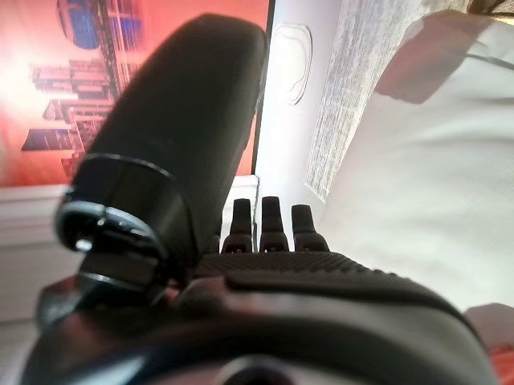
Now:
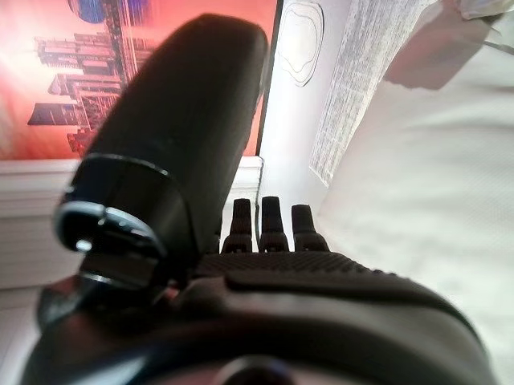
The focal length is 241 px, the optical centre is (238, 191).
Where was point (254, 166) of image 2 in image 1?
[251, 184]
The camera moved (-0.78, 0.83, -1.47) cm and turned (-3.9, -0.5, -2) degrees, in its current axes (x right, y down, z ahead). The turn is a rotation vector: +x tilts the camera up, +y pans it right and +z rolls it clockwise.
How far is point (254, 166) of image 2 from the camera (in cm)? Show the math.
In image 1: (251, 184)
Lens distortion: small
Without the rotation = (251, 184) rotated by (3.9, 0.5, 2) degrees = (254, 168)
Shift in y = 168 − 166 = 2 px, too small to triangulate
Estimated depth ≈ 288.2 cm
